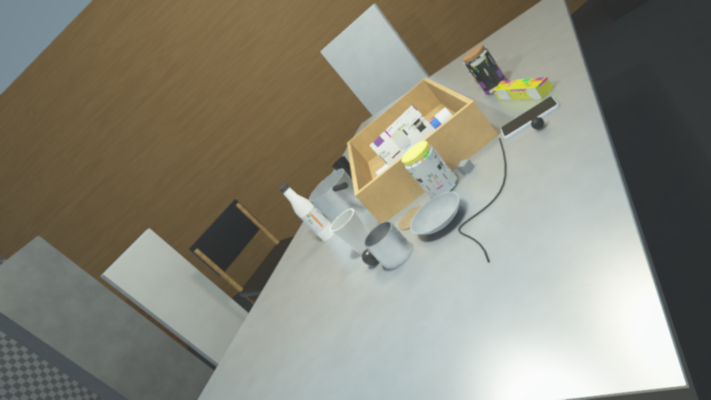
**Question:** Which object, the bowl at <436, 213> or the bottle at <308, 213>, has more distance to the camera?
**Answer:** the bottle

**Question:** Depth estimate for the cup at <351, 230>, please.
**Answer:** 1117 millimeters

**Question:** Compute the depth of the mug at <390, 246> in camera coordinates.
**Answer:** 967 millimeters

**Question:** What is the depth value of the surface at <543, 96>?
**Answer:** 1119 millimeters

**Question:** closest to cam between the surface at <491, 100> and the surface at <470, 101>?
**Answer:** the surface at <470, 101>

